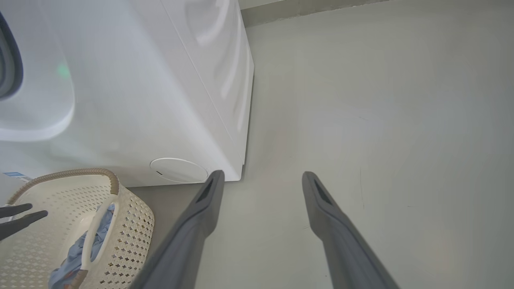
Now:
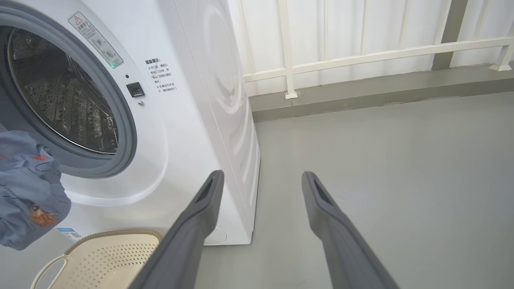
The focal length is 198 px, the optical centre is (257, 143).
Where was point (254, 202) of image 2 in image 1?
[244, 128]
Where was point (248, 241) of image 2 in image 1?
[237, 178]
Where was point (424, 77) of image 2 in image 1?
out of view
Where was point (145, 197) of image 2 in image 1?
[68, 126]
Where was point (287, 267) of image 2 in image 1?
[288, 207]
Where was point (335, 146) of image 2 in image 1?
[356, 51]
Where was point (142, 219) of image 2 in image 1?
[87, 157]
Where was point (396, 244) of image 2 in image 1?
[440, 177]
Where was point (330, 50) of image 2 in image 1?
out of view
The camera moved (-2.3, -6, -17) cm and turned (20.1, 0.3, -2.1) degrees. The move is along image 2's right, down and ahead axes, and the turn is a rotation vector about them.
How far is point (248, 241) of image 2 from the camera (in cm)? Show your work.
Match in image 1: (237, 178)
Lens distortion: small
Without the rotation = (237, 178) rotated by (-20.1, -0.3, 2.1) degrees = (230, 257)
Disparity in x = 230 - 248 = -18 px
Pixels from centre = 230 - 257 = -27 px
Depth = (focal length * move right - pixels from centre * move ahead) / disparity = (198 * (-2.3) - (-27) * (-17)) / (-18) = (-455.4 - 459) / (-18) = -914.4 / (-18) = 50.8 cm
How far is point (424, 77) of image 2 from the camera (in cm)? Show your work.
Match in image 1: out of view, so can't triangulate
Estimated depth: about 102.4 cm
